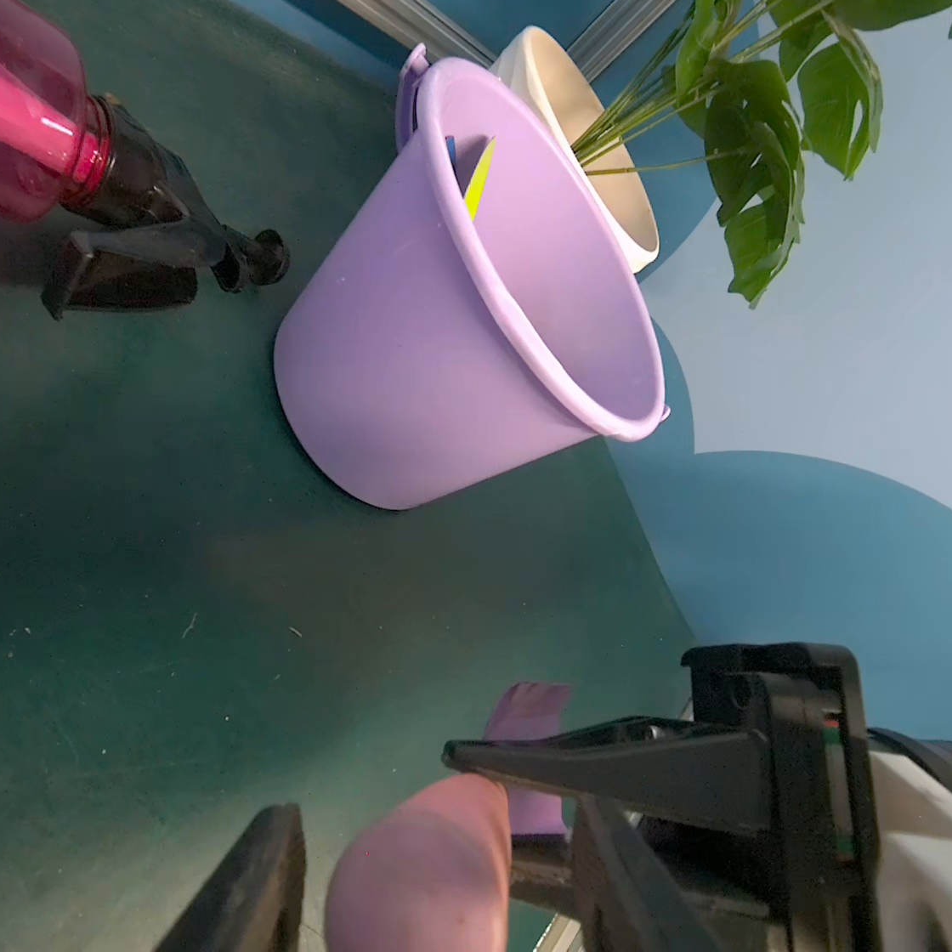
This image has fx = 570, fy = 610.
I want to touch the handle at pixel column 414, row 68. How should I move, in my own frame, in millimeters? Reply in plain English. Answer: 13 mm to the left, 132 mm up and 270 mm forward from the fingertips.
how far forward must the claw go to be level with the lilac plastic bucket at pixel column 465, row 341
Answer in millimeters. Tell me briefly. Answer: Approx. 195 mm.
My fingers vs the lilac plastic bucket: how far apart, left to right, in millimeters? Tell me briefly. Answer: About 11 mm to the right, I think.
